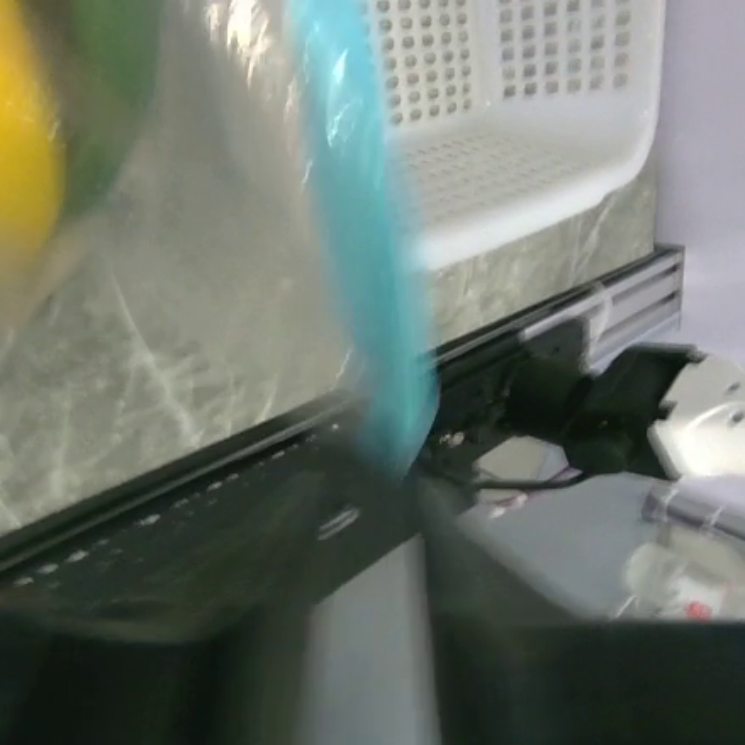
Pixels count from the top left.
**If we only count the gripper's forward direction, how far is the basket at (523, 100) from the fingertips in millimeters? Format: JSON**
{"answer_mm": 332}

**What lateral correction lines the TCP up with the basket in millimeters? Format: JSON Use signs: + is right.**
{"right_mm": 80}

